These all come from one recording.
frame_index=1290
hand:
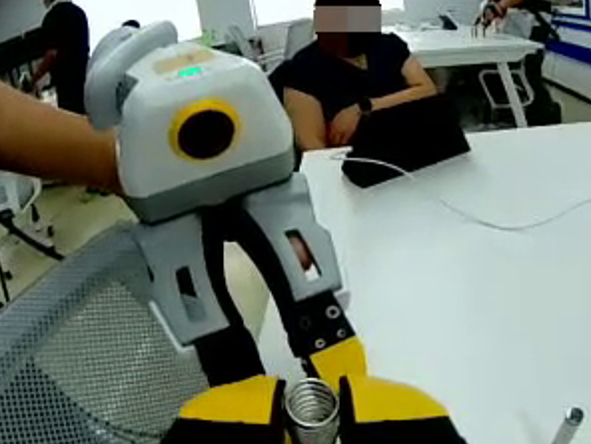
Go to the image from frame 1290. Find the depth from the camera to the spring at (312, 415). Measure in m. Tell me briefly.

I'd say 0.12 m.

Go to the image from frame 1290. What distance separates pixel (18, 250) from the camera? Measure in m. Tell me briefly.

2.29 m, roughly.

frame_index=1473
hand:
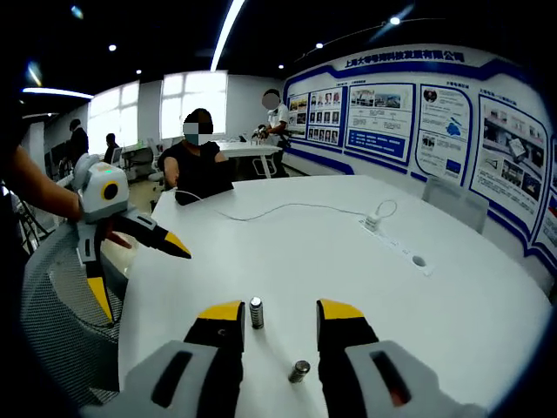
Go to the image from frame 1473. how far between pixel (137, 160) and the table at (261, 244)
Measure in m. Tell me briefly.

About 4.69 m apart.

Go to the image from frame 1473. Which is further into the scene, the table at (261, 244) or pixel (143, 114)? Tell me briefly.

Pixel (143, 114) is deeper.

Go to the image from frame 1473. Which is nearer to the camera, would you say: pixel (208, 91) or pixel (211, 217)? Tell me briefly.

That would be pixel (211, 217).

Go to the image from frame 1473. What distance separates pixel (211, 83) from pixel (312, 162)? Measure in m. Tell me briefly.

I'd say 3.16 m.

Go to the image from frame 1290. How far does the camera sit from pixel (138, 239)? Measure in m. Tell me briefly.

0.18 m, roughly.

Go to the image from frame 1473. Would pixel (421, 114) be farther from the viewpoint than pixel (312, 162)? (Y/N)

N.

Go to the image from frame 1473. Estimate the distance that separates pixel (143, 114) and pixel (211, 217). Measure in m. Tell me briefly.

About 4.67 m, straight-line.

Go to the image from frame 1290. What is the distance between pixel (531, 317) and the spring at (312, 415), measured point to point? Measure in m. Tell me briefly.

approx 0.30 m

